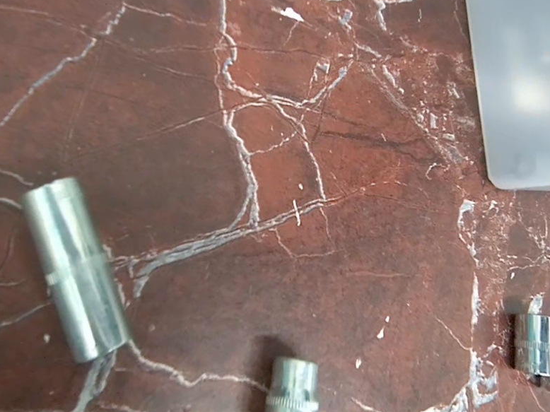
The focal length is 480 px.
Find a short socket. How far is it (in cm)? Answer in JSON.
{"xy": [293, 400], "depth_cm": 15.7}
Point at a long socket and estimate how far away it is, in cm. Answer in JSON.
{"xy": [79, 270], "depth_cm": 13.3}
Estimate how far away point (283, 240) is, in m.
0.182
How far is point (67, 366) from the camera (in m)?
0.140
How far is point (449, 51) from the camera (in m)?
0.250
